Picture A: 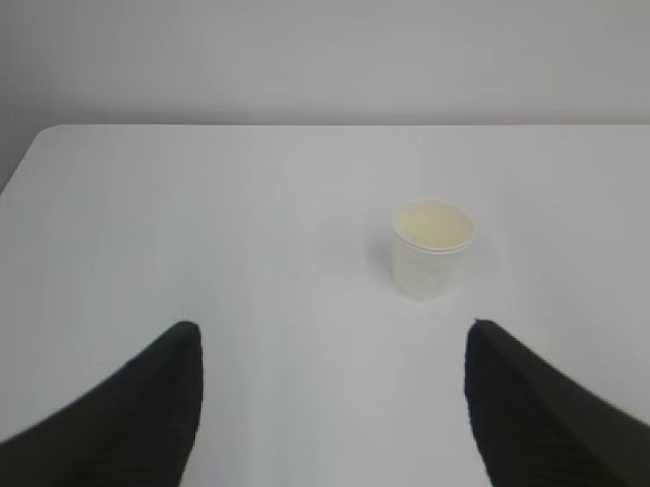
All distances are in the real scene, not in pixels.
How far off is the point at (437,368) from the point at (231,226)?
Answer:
approx. 269 mm
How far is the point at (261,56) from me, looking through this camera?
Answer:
approx. 667 mm
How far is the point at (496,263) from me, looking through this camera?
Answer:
approx. 538 mm
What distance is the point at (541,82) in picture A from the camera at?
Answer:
approx. 697 mm
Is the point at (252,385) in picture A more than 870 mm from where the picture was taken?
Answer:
no
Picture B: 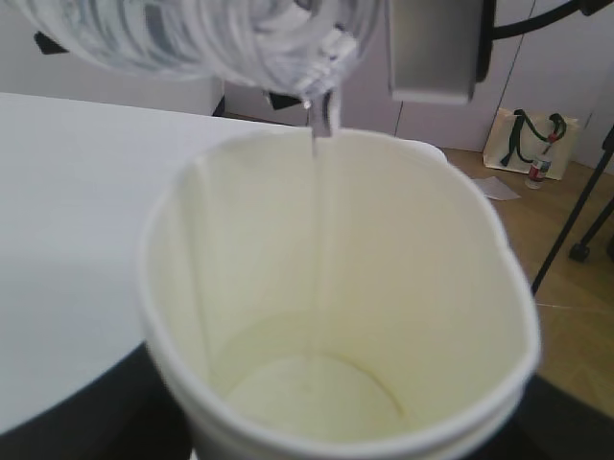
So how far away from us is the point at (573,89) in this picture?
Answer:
approx. 1968 mm
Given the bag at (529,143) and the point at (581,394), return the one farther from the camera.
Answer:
the bag at (529,143)
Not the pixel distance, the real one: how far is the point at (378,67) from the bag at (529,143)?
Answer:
approx. 699 mm
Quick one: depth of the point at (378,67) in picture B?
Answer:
approx. 1937 mm
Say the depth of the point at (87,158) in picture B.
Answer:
approx. 403 mm
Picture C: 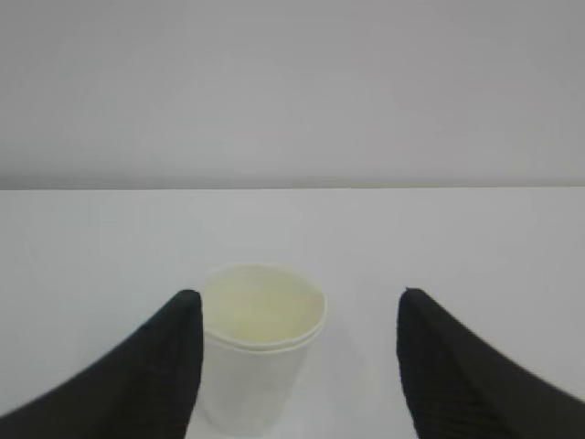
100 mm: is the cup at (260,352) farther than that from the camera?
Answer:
yes
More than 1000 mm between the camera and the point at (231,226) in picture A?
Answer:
no
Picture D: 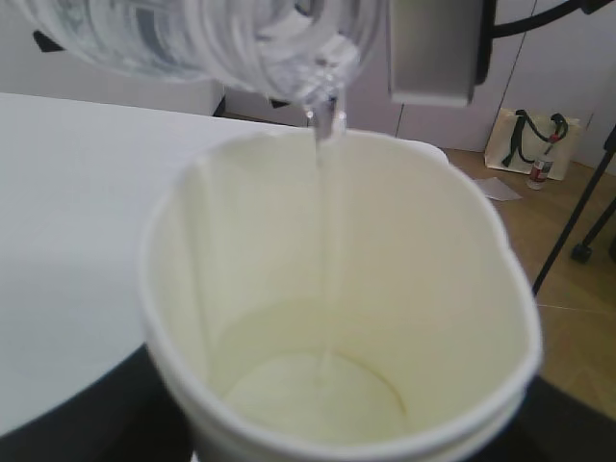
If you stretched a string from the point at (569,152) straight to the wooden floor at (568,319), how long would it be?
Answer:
approx. 1008 mm
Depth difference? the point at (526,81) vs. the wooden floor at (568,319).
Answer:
approx. 698 mm
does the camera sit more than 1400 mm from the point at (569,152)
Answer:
yes
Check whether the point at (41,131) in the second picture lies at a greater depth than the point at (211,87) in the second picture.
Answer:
no
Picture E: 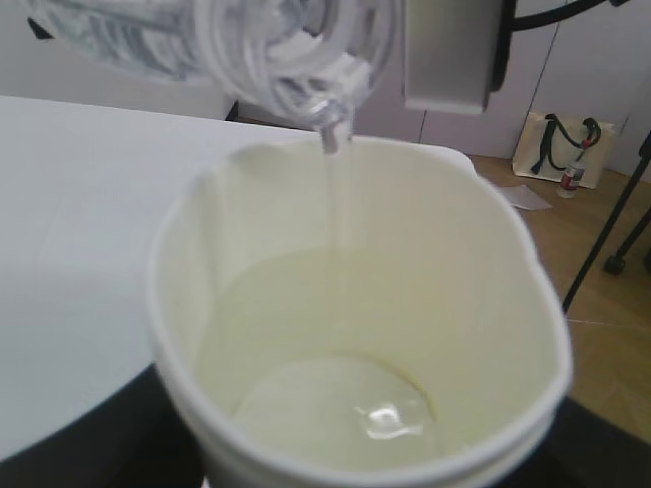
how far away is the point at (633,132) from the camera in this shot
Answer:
approx. 2147 mm
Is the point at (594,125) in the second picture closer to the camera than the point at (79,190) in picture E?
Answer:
no
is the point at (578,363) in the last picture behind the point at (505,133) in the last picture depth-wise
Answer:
no
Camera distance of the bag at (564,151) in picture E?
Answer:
approx. 2099 mm
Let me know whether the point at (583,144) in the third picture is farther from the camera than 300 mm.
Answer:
yes
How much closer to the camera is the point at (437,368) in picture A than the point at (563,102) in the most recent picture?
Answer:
1626 mm
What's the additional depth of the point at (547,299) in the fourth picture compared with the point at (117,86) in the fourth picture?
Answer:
approx. 353 mm
